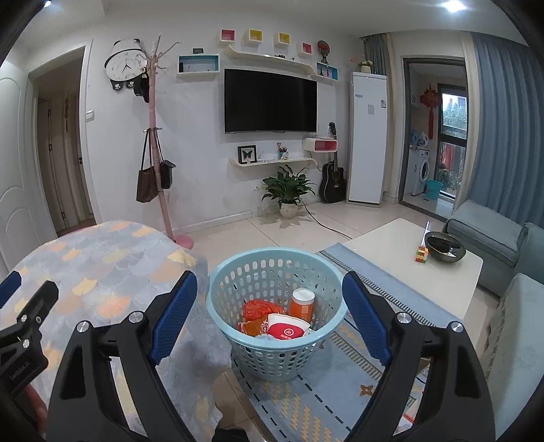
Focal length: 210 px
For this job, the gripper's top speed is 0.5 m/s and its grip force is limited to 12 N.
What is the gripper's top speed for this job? 0.5 m/s
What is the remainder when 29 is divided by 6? The remainder is 5.
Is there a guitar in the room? Yes, a dark guitar is standing near the back wall.
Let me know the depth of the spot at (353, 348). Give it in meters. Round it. 0.46 m.
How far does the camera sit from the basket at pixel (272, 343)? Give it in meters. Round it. 0.26 m.
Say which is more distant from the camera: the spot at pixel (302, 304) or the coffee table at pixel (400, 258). The coffee table.
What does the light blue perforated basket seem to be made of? It seems to be made of plastic.
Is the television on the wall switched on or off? The television looks switched off, with a dark screen.
